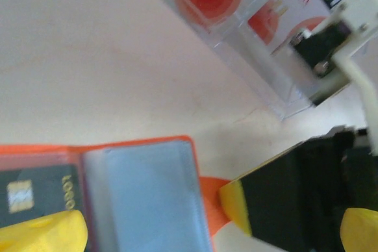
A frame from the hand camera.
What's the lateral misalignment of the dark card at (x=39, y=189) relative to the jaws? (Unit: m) 0.086 metres to the left, roughly.
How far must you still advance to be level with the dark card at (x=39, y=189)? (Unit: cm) 3.1 centimetres.
